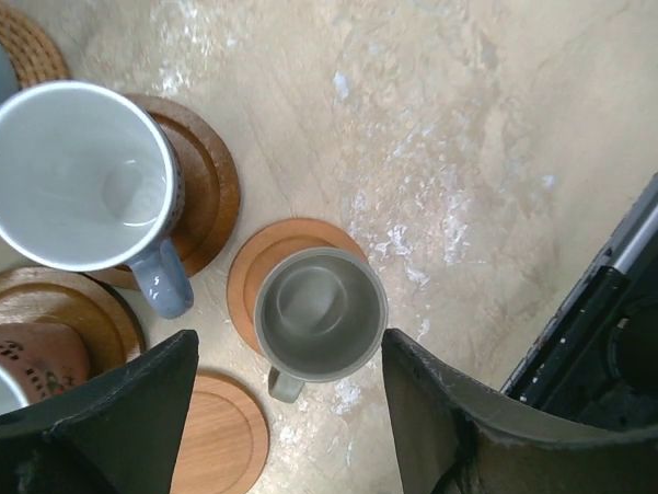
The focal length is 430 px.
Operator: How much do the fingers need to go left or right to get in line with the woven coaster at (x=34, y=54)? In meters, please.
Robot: left: 0.144 m
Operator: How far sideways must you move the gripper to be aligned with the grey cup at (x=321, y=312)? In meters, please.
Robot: right: 0.014 m
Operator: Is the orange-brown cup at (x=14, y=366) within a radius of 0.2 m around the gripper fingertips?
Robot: yes
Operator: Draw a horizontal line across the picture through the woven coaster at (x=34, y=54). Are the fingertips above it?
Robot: no
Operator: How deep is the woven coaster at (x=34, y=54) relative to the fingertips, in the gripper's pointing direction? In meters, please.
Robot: around 0.161 m
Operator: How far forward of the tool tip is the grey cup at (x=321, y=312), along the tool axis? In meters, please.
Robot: around 0.070 m
